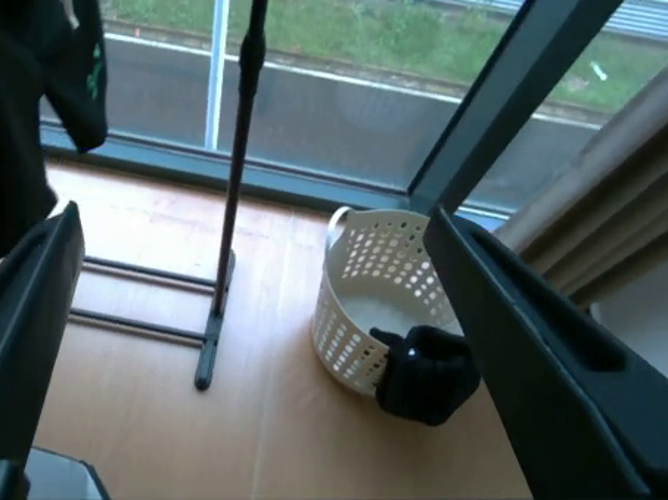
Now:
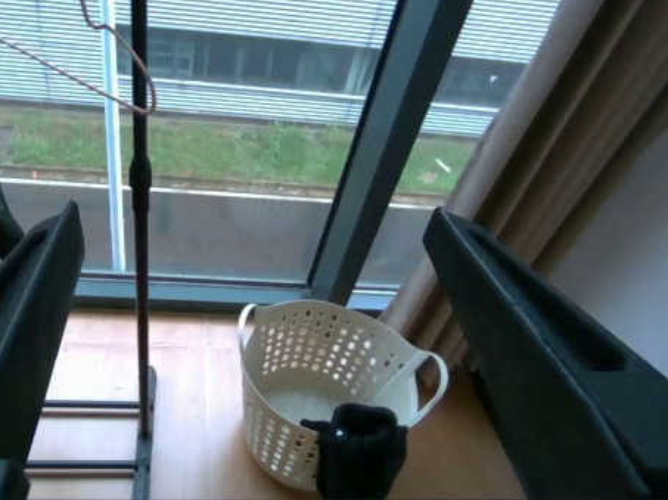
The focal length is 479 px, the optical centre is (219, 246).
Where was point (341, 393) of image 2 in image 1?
[419, 310]
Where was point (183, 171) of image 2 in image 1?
[290, 46]
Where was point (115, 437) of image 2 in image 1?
[189, 309]
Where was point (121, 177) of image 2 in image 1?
[226, 46]
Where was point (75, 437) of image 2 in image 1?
[153, 302]
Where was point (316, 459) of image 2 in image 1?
[381, 370]
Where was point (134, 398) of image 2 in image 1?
[211, 278]
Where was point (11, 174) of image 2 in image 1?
[114, 30]
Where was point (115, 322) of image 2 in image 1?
[203, 200]
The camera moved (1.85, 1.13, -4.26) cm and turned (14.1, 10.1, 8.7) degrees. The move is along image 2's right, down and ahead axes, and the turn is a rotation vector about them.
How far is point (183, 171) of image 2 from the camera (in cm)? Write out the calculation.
In image 1: (290, 46)
Lens distortion: small
With the camera's turn undone = (290, 46) rotated by (-14.1, -10.1, -8.7) degrees = (183, 173)
Disparity in y = 173 - 171 = 2 px, too small to triangulate
Depth ≈ 145.6 cm
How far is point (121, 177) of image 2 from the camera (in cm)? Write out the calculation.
In image 1: (226, 46)
Lens distortion: small
With the camera's turn undone = (226, 46) rotated by (-14.1, -10.1, -8.7) degrees = (123, 179)
Disparity in x = 123 - 121 = 2 px, too small to triangulate
Depth ≈ 145.9 cm
